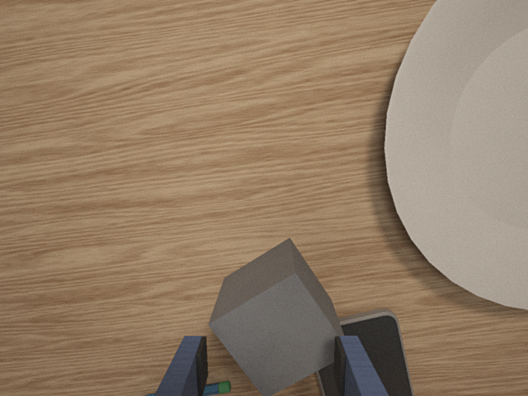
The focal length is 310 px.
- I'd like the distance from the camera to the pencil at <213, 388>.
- 24.4 centimetres
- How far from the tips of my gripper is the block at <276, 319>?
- 1.9 centimetres
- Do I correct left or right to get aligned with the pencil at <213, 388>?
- Left
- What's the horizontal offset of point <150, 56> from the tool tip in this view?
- Left 7.9 centimetres
